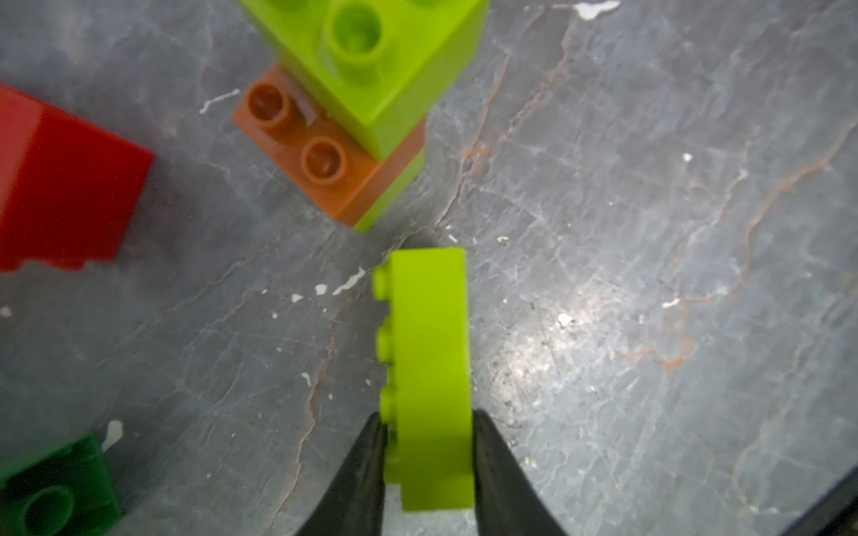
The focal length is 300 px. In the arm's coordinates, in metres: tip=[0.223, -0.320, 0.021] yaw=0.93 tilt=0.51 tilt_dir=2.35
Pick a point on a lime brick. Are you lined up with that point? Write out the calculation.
Lime brick: at (427, 362)
Where the gripper would land: (426, 439)
Offset right in the image: about 0.000 m
Offset up in the image: about 0.027 m
Image right, in the arm's axes = (cos(yaw), sin(yaw)) = (cos(0.93), sin(0.93)) = (0.598, 0.802)
Image up, in the arm's axes = (-sin(yaw), cos(yaw)) = (-0.802, 0.598)
Move = offset right * image right + offset up * image up = 0.000 * (0.598, 0.802) + 0.027 * (-0.802, 0.598) = (-0.022, 0.016) m
Goal = tip + move = (0.223, -0.320) + (-0.022, 0.016) = (0.201, -0.304) m
Length of the move = sqrt((-0.022)^2 + 0.016^2) = 0.027 m
Lined up (within 0.02 m)? 0.027 >= 0.02, so no
